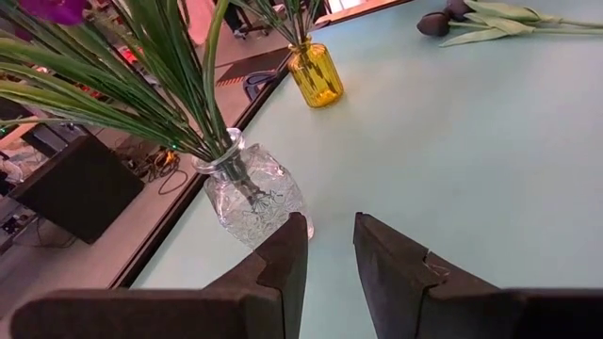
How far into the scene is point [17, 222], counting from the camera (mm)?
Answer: 2629mm.
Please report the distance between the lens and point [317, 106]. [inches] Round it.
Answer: 18in from the camera.
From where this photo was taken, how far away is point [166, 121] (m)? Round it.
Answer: Roughly 0.20m.
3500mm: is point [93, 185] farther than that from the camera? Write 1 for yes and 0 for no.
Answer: 0
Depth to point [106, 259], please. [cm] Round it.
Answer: The camera is 204cm from point [106, 259].
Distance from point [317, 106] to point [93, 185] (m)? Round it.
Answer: It comes to 2.41m.
